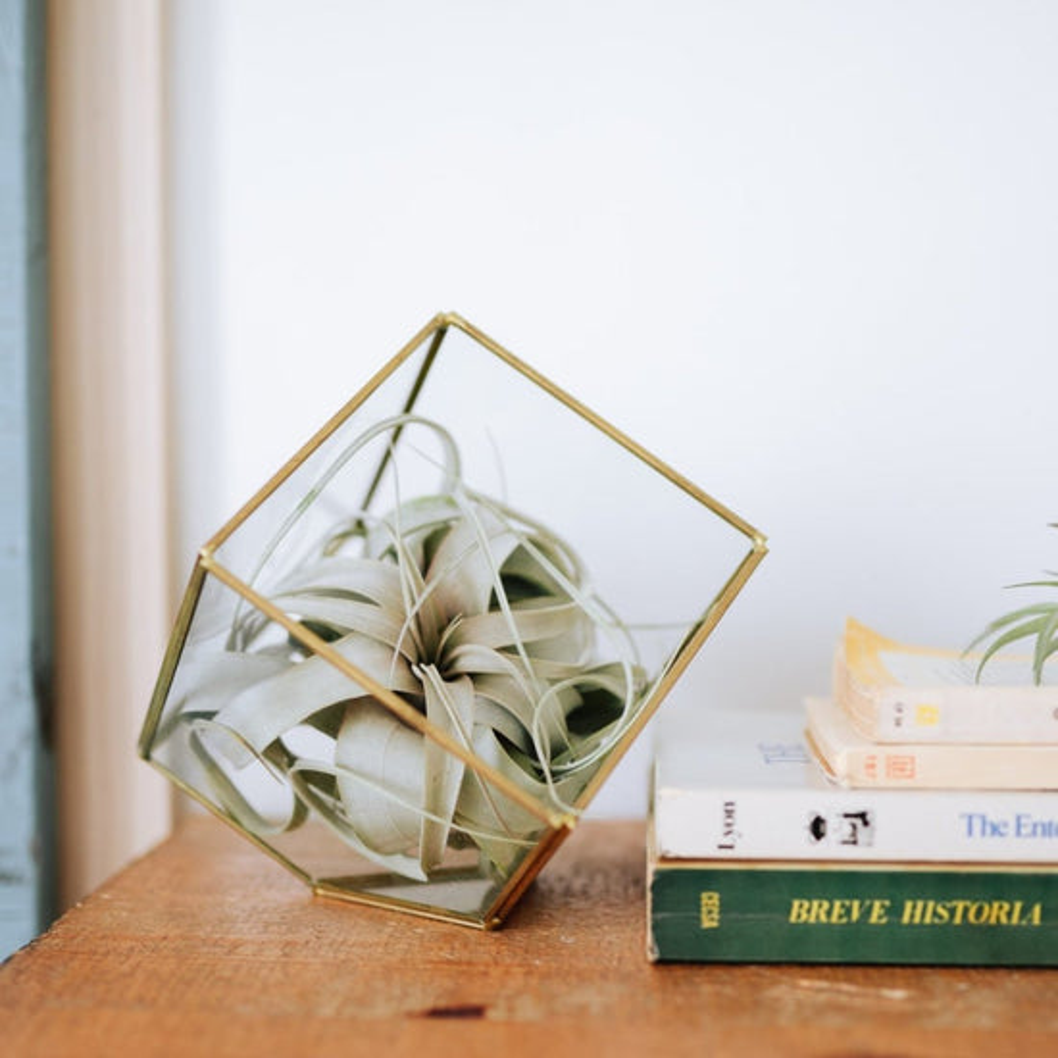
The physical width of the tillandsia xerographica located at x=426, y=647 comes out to 12 cm.
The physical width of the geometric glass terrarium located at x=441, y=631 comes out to 14 cm.
